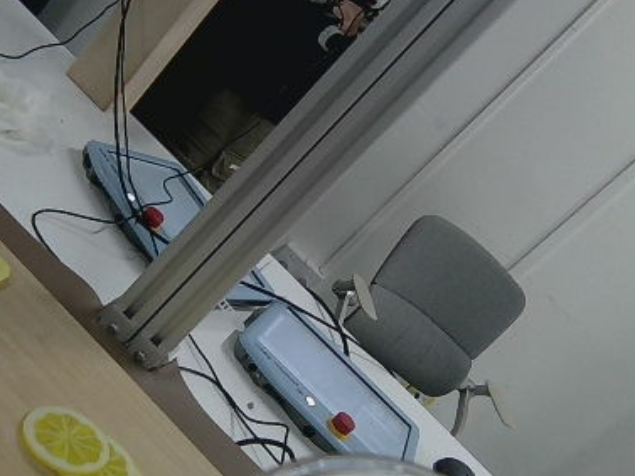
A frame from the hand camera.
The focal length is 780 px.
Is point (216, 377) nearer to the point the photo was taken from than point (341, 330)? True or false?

true

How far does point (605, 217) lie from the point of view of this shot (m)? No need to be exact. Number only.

2.4

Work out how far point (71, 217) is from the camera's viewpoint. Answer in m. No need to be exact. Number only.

1.0

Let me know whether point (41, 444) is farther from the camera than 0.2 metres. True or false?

true

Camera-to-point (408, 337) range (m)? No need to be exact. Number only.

2.1

